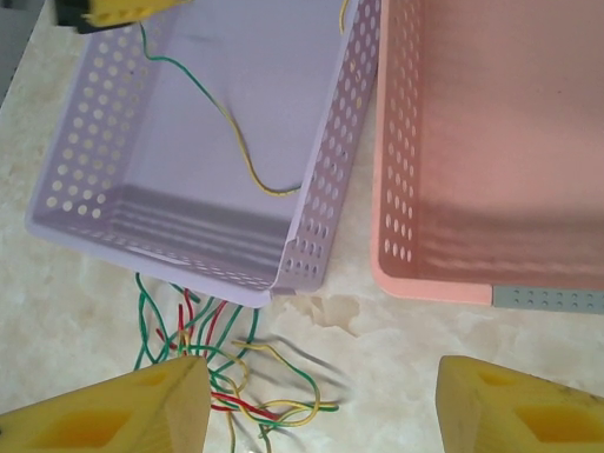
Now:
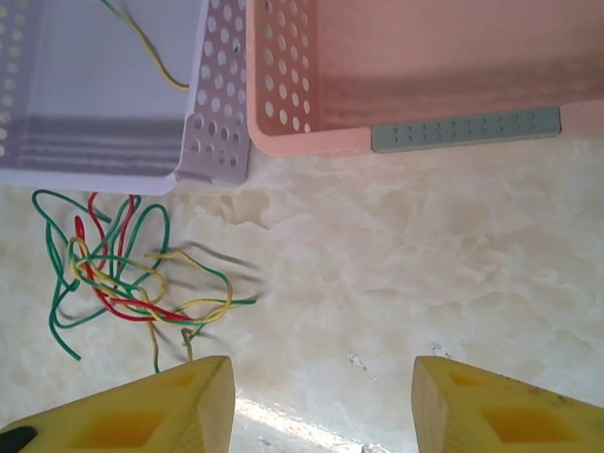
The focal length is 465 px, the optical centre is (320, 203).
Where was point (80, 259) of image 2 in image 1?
[168, 335]
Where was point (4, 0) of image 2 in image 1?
[125, 83]
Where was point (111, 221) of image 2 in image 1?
[200, 303]
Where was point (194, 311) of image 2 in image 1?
[274, 404]
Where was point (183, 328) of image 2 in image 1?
[263, 423]
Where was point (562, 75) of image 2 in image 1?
out of view
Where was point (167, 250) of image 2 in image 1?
[253, 340]
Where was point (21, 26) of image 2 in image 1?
[137, 108]
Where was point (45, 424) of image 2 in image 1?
on the gripper
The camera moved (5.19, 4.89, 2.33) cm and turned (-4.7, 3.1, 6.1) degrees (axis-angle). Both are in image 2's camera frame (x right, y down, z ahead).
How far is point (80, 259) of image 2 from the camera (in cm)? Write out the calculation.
Same point in image 1: (168, 335)
Lens distortion: small
Corrected for the turn = (168, 335) rotated by (4.7, -3.1, -6.1) degrees = (156, 313)
Disparity in x = 156 - 80 = 76 px
Pixels from centre = 156 - 320 = -164 px
Depth = (focal length · move right - pixels from centre · move ahead) / disparity = (465 · 5.19 - (-164) · 2.33) / 76 = (2413.35 - (-382.12)) / 76 = 2795.47 / 76 = 36.8 cm
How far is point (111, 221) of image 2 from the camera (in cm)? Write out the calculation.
Same point in image 1: (200, 303)
Lens distortion: small
Corrected for the turn = (200, 303) rotated by (4.7, -3.1, -6.1) degrees = (184, 278)
Disparity in x = 184 - 111 = 73 px
Pixels from centre = 184 - 320 = -136 px
Depth = (focal length · move right - pixels from centre · move ahead) / disparity = (465 · 5.19 - (-136) · 2.33) / 73 = (2413.35 - (-316.88)) / 73 = 2730.23 / 73 = 37.4 cm
